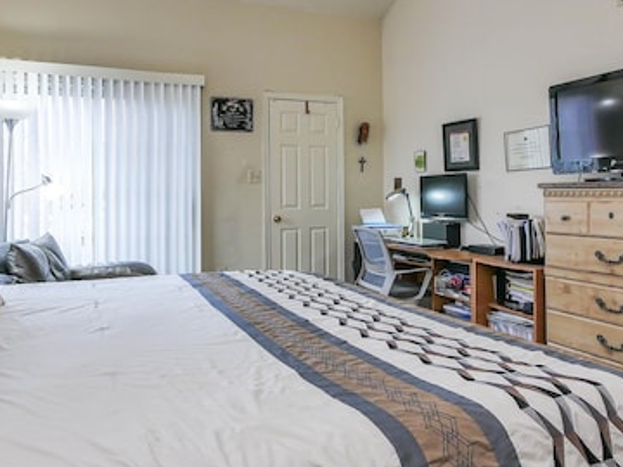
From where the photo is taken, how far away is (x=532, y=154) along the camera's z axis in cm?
342

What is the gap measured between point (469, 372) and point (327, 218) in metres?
3.58

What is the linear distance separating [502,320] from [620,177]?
43.3 inches

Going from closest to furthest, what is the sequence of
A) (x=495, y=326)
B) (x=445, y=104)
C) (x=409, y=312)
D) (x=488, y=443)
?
(x=488, y=443) → (x=409, y=312) → (x=495, y=326) → (x=445, y=104)

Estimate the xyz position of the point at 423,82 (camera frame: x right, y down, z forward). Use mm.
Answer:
(958, -1332, 4375)

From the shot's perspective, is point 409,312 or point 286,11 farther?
point 286,11

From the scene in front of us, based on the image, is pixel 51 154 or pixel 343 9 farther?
pixel 343 9

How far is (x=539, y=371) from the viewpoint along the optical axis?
1213 mm

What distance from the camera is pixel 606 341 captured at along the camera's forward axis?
253cm

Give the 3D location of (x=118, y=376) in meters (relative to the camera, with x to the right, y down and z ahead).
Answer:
(-0.45, 0.33, 1.12)

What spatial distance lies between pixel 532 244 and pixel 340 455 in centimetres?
258

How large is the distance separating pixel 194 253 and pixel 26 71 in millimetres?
1912

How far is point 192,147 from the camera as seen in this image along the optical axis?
4.02 m

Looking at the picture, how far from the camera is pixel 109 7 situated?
12.4 feet

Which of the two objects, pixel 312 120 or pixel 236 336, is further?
pixel 312 120

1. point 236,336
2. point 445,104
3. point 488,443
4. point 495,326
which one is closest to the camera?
point 488,443

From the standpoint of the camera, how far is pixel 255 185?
4393mm

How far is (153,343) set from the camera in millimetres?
1398

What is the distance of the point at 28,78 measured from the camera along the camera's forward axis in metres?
3.50

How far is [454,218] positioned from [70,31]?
337 centimetres

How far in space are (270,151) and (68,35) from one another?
1.92 m

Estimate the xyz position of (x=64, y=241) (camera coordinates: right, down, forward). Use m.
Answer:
(-1.91, 0.06, 3.66)

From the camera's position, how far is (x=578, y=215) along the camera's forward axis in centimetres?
265
